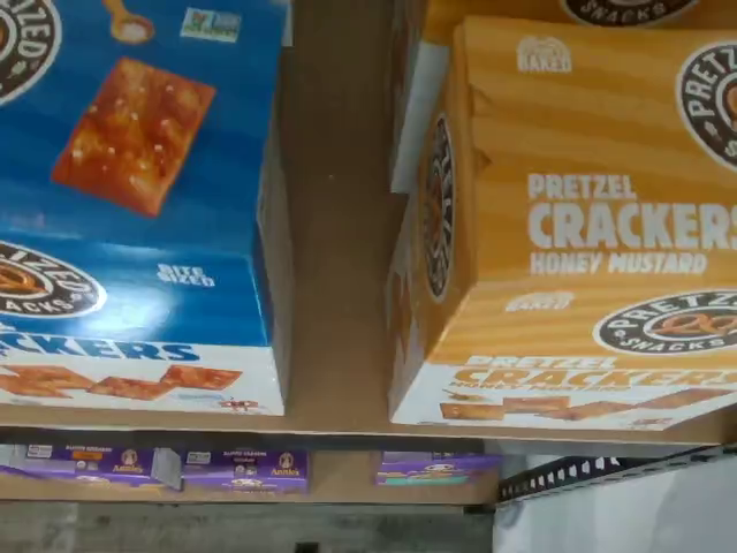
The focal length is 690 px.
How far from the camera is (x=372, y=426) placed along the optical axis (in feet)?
1.17

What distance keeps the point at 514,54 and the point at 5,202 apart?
4.79 inches

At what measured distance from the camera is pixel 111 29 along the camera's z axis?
0.17 meters

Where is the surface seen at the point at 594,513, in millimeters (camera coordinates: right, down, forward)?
(303, 314, 979)

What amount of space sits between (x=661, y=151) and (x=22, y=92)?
14.8cm

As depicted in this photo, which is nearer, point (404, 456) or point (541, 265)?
point (541, 265)

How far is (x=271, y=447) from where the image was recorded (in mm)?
390

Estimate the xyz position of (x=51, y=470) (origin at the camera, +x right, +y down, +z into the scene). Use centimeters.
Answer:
(-35.9, 19.9, 76.7)

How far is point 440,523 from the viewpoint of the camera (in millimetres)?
1043

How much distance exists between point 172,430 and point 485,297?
239 mm

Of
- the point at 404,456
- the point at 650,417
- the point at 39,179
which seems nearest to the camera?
the point at 39,179

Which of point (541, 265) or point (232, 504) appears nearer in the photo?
point (541, 265)

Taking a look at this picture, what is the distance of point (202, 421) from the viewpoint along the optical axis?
13.78 inches

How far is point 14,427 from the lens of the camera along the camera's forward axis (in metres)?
0.36

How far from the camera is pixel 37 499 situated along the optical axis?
0.96m

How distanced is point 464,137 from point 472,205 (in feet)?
0.06

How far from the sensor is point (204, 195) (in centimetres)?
15.5

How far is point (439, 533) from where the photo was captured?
1039 millimetres

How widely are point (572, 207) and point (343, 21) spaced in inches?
12.91

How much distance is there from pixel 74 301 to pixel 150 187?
0.198 ft

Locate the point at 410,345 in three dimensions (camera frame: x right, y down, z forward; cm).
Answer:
(1.2, 2.1, 26.5)

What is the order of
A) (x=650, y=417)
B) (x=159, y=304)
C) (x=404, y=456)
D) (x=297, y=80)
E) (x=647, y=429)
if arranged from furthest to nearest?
(x=404, y=456) > (x=297, y=80) > (x=647, y=429) > (x=650, y=417) > (x=159, y=304)

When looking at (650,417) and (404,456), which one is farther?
(404,456)
